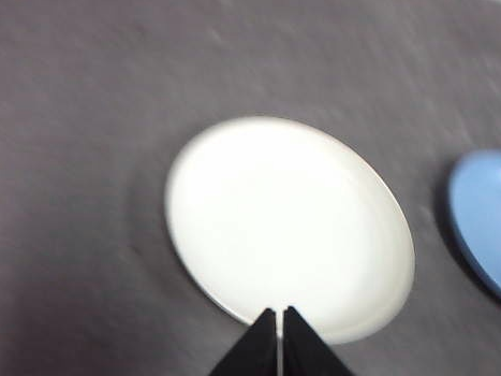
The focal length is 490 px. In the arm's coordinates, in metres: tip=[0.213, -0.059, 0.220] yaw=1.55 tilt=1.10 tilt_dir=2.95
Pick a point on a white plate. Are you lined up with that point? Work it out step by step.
White plate: pixel (289, 226)
Where the gripper would land if lowered straight down: below the picture
Offset right in the picture ≈ 0.071 m
Offset up in the picture ≈ 0.191 m
Picture right, in the arm's axes = (cos(yaw), sin(yaw)) = (cos(1.55), sin(1.55)) = (0.021, 1.000)
Picture up, in the arm's axes = (-sin(yaw), cos(yaw)) = (-1.000, 0.021)
Move = offset right · picture right + offset up · picture up = 0.071 · (0.021, 1.000) + 0.191 · (-1.000, 0.021) = (-0.190, 0.075) m
Target = tip + move = (0.213, -0.059) + (-0.190, 0.075) = (0.023, 0.016) m
Length of the move = √((-0.190)² + 0.075²) = 0.204 m
Lined up (within 0.02 m)? 0.204 ≥ 0.02, so no
